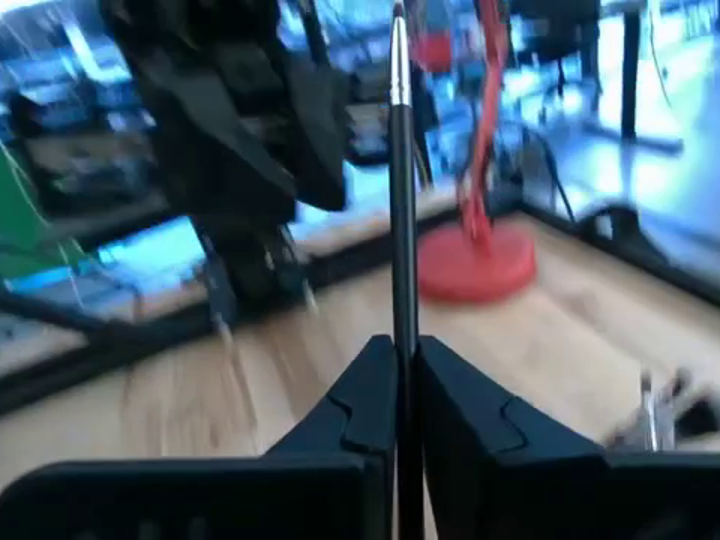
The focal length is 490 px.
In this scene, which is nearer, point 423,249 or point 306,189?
point 306,189

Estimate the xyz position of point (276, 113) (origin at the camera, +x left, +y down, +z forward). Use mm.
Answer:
(39, -73, 226)

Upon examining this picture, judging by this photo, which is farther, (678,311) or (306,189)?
(678,311)

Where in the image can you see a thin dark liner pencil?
(402, 179)

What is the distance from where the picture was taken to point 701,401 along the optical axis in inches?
8.78

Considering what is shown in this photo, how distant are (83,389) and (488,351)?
1.448 ft

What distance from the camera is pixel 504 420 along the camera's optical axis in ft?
0.222

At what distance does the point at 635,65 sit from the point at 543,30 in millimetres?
784

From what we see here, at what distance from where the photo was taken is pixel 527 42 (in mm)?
2395

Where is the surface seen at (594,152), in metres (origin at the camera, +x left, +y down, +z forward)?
(-1.409, -0.707, 2.910)

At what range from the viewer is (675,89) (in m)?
3.456

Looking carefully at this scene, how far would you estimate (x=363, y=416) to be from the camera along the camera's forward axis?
0.068 m

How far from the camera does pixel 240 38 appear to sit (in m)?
0.225

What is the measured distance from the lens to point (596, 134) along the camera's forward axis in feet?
10.288

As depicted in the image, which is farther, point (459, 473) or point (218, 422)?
point (218, 422)

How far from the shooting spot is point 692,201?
7.218 feet

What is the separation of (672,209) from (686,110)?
1.386 meters

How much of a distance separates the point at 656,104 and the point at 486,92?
11.244ft
